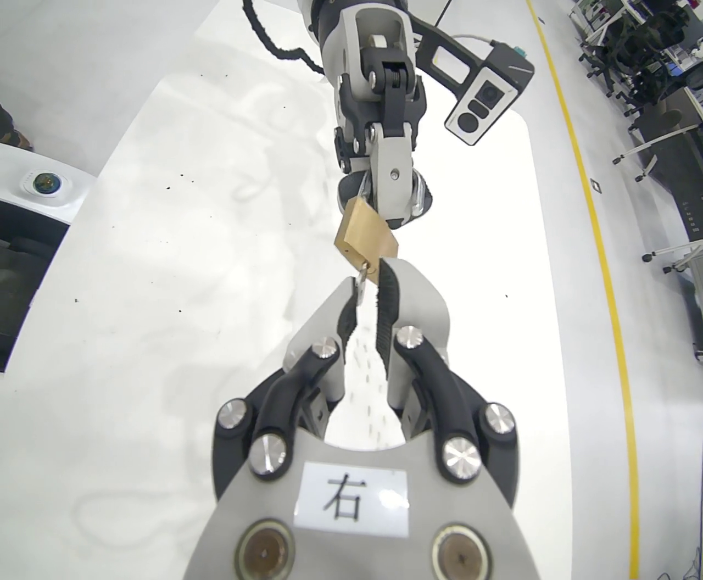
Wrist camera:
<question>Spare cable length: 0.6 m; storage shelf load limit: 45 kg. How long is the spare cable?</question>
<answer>0.6 m</answer>
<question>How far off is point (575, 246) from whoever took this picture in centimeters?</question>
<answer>About 166.5 cm from the camera.</answer>
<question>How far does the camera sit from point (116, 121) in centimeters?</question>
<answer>96.3 cm or so.</answer>
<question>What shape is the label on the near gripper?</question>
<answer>It is rectangular.</answer>
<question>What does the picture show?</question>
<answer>Two robot grippers meet at a small brass padlock above a white surface, with office chairs and a yellow floor line off to the right.</answer>
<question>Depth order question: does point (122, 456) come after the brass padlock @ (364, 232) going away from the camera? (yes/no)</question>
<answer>Yes</answer>
